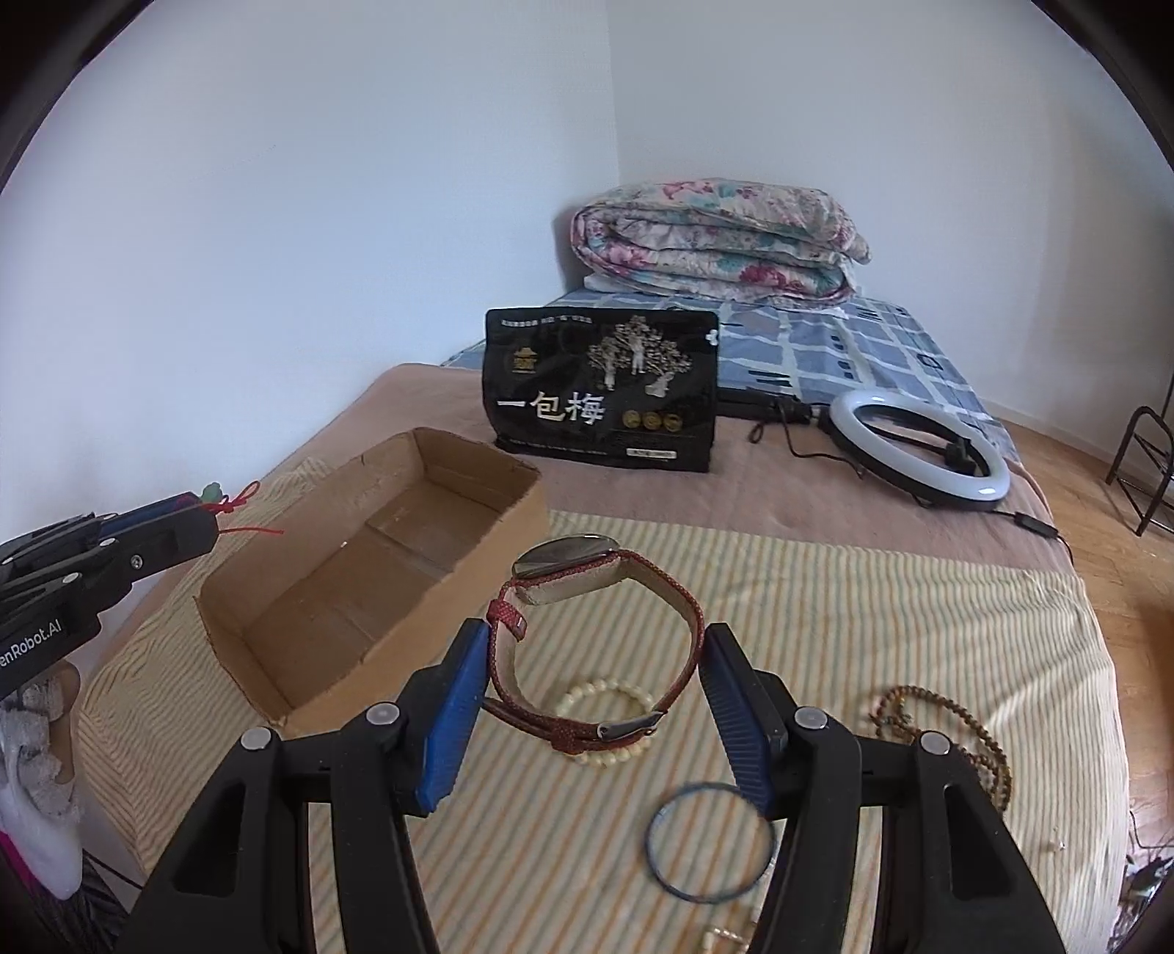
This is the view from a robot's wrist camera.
1. For the black snack bag, is its width over 3 in?
A) Yes B) No
A)
2. Which has the larger depth value, the red-strapped watch or the cloth at [727, 240]?
A) the red-strapped watch B) the cloth
B)
3. How far from the camera would you say the black snack bag is?
A) 47 in B) 28 in C) 17 in D) 10 in
C)
